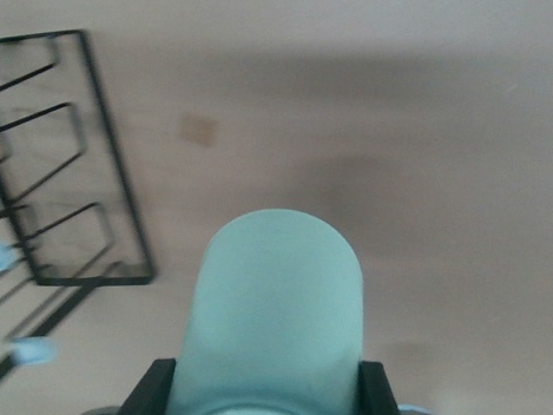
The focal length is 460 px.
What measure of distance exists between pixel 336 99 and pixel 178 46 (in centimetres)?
12.6

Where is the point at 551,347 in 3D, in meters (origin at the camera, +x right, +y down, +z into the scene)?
(0.247, 0.126, 0.392)

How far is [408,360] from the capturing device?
429mm

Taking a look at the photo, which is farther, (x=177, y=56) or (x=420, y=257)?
(x=420, y=257)

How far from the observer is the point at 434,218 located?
36.4 centimetres

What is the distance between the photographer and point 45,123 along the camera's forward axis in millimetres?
400

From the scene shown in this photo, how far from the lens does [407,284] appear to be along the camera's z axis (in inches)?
15.53

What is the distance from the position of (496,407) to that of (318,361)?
0.396 m

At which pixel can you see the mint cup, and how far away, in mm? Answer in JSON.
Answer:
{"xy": [267, 344], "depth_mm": 131}

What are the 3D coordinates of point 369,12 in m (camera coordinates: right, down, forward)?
(0.064, -0.134, 0.312)

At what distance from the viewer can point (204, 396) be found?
0.401 feet

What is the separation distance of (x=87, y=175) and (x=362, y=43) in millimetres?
261

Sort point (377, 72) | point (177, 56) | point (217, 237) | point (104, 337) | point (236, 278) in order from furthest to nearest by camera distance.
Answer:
point (104, 337)
point (177, 56)
point (377, 72)
point (217, 237)
point (236, 278)

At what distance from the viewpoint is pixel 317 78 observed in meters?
0.338

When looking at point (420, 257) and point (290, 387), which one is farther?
point (420, 257)

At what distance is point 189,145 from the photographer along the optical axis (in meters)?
0.382

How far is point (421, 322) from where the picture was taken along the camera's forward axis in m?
0.408

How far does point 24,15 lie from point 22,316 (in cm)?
31.4
